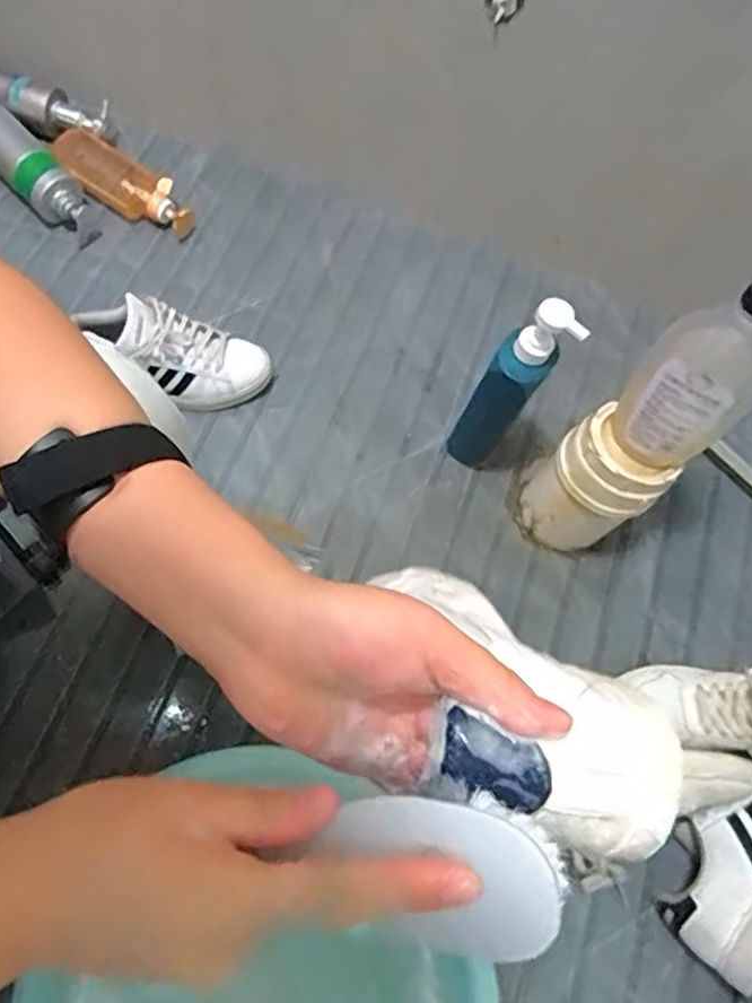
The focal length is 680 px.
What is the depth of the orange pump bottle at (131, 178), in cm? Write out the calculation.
Edge pixels: (52, 142), (194, 227)
Physical size ≈ 24.5 cm
Size in the image = √((194 − 52)² + (227 − 142)²) = 165 px
Distance from the camera = focal length × physical size / size in the image = 680 × 24.5 / 165 = 101.0 cm
